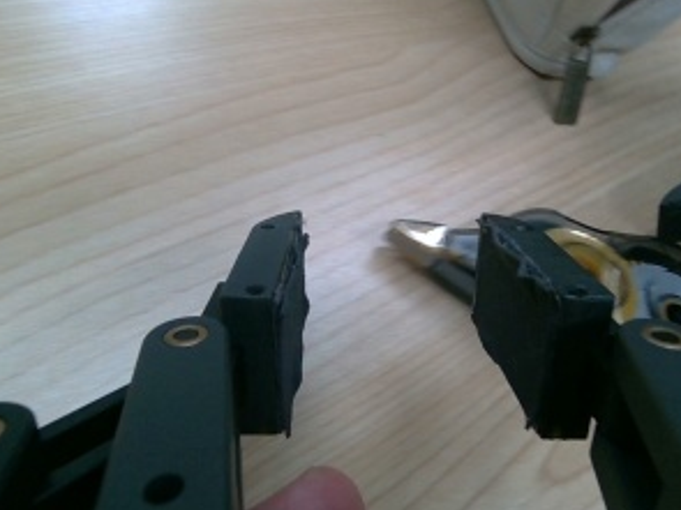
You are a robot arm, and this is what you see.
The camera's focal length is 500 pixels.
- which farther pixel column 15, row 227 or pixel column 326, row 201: pixel column 326, row 201
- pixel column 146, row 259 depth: 0.12 m
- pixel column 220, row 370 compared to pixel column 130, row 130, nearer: pixel column 220, row 370
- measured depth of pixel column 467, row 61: 0.18 m
